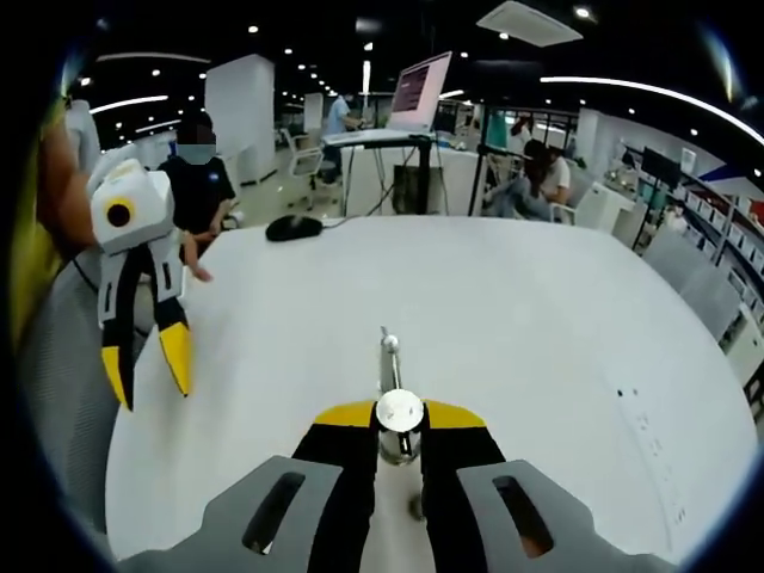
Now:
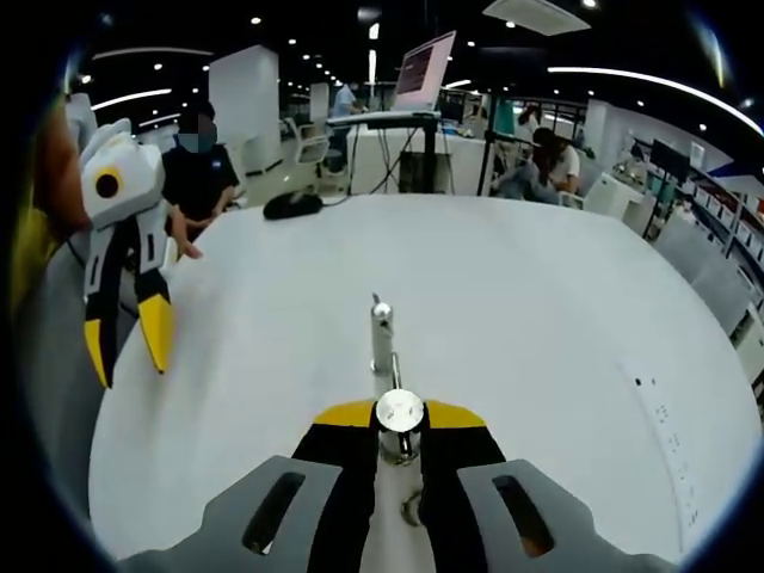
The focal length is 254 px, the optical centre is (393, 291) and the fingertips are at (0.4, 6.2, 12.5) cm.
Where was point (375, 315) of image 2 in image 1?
[383, 345]
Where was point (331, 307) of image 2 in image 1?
[337, 330]
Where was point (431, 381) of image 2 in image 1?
[432, 386]
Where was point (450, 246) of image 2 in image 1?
[445, 270]
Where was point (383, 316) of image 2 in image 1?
[391, 347]
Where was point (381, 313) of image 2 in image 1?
[389, 344]
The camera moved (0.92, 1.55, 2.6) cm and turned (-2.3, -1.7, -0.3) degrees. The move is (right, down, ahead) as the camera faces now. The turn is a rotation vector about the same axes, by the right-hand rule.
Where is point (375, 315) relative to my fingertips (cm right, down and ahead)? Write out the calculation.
Match in image 1: (383, 345)
Lens distortion: small
Without the rotation = (383, 345) rotated by (2.3, 1.7, 0.3) degrees = (390, 334)
Parallax in y = 334 − 315 = 19 px
Pixels from centre = 334 − 291 = 43 px
Depth = (focal length × move down − pixels from centre × move ahead) / parallax = (254 × 1.55 − 43 × 2.6) / 19 = (393.7 − 111.8) / 19 = 281.9 / 19 = 14.8 cm
Right of the camera = (x − centre x) × depth / focal length = (375 − 393) × 14.8 / 254 = -1.0 cm
Down from the camera = (y − centre y) × depth / focal length = (315 − 291) × 14.8 / 254 = 1.4 cm
From the fingertips = (right, down, depth) − fingertips = (-1.0, 1.4, 14.8) − (0.4, 6.2, 12.5) = (-1.4, -4.8, 2.3) cm
Between the fingers? no
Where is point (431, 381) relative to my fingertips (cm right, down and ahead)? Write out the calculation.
Match in image 1: (432, 386)
Lens distortion: small
Without the rotation = (432, 386) rotated by (2.3, 1.7, 0.3) degrees = (439, 375)
Parallax in x = 439 − 431 = 8 px, too small to triangulate
Depth by eye ≈ 18.3 cm
Right of the camera ≈ 2.9 cm
Down from the camera ≈ 6.8 cm
From the fingertips = (right, down, depth) − fingertips = (2.9, 6.8, 18.3) − (0.4, 6.2, 12.5) = (2.5, 0.6, 5.8) cm
Between the fingers? no
